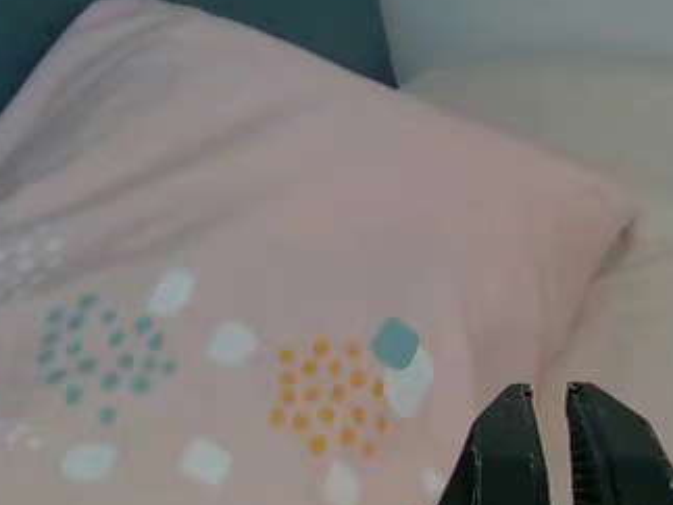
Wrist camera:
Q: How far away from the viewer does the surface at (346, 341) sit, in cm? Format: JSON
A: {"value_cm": 38.8}
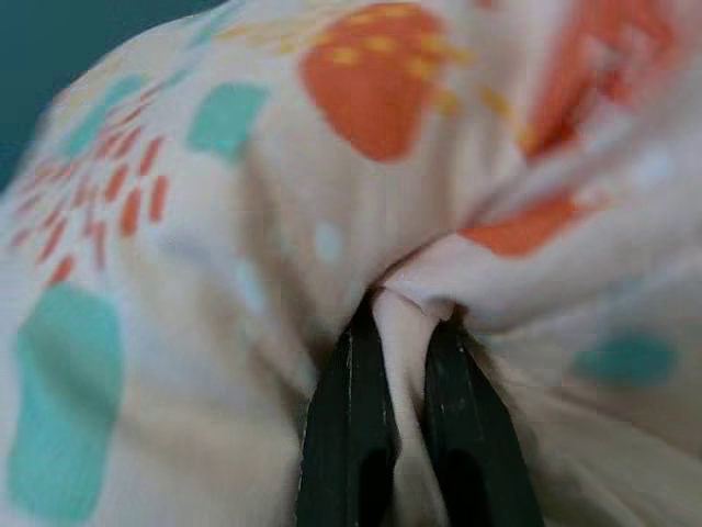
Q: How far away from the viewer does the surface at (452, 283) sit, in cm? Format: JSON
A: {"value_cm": 7.9}
